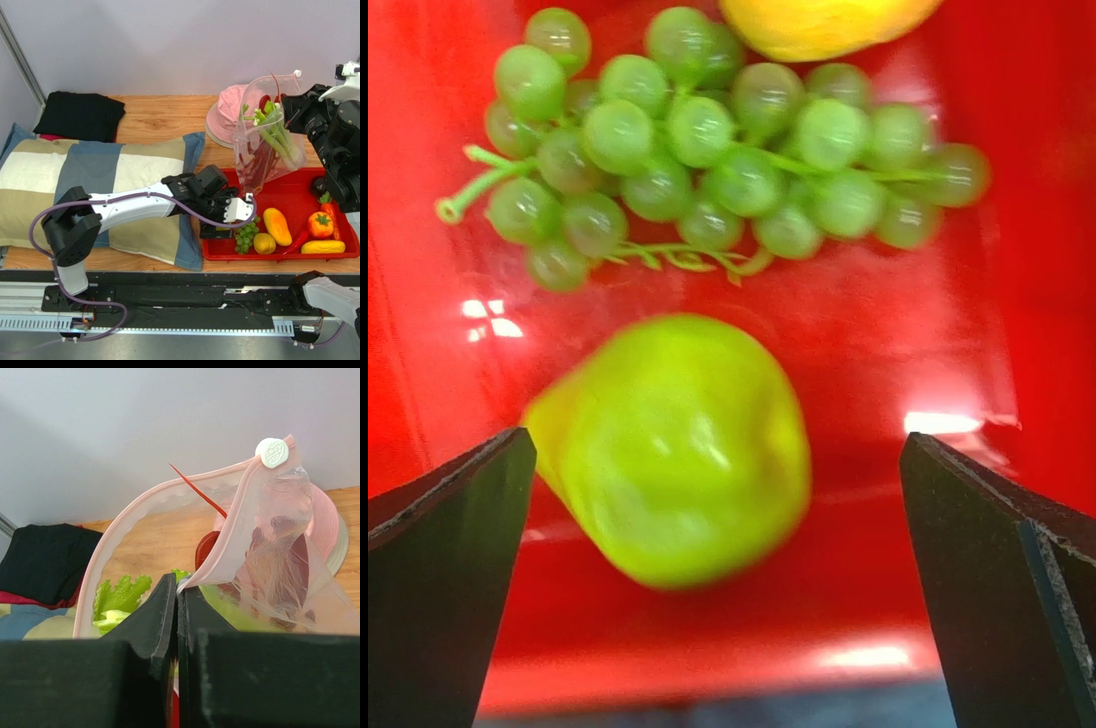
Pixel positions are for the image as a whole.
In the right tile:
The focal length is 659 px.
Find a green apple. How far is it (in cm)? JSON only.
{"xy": [680, 448], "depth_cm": 15.8}
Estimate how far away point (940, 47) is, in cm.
19.3
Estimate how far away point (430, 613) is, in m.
0.098
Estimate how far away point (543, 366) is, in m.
0.227
